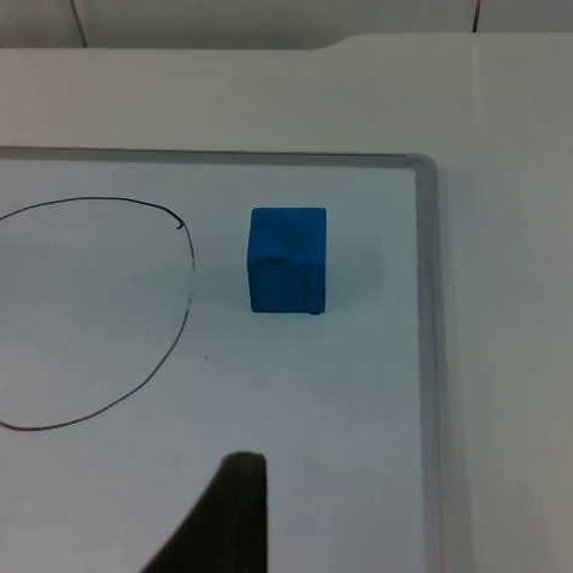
Q1. I'm about to grab the blue cube at (289, 238). How wide is it (m)? Reply in plain English.
A1. Approximately 0.048m.

Q2. Please report the distance between the lens and the whiteboard at (63, 301). [m] Reply in plain English.
A2. 0.501m from the camera.

Q3. distance camera the blue cube at (289, 238)
[m] Reply in plain English.
A3. Looks like 0.459m.

Q4. how big is the blue cube at (289, 238) lengthwise
[m] Reply in plain English.
A4. I make the blue cube at (289, 238) about 0.068m.

